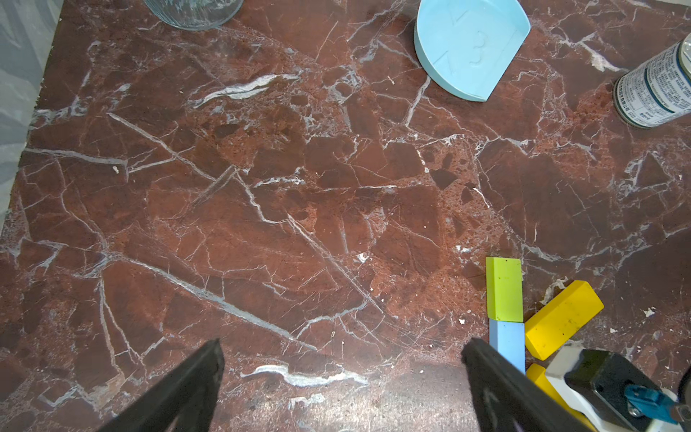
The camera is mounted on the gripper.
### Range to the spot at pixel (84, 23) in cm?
~28.2 cm

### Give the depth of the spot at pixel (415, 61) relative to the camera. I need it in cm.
~30.0 cm

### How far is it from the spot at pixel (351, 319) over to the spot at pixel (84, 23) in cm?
~44.0 cm

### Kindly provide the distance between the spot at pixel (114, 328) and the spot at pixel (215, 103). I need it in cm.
~24.0 cm

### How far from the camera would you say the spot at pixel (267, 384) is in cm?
~23.8 cm

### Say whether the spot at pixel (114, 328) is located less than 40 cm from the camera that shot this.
yes

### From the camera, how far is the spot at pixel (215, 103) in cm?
~27.7 cm

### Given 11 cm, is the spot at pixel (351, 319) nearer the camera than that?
no

